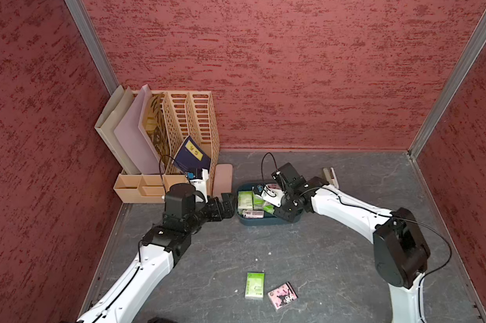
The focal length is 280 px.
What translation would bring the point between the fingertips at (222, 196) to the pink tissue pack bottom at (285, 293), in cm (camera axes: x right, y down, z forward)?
18.4, 28.3, -0.2
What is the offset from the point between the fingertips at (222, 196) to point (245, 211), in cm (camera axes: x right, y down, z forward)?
5.4, 6.3, 14.7
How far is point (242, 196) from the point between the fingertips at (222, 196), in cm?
17.7
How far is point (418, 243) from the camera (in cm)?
54.5
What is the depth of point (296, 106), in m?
1.097
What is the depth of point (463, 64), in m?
0.938
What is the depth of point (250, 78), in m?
1.007
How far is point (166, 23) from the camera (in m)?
0.858
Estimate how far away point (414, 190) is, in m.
1.109
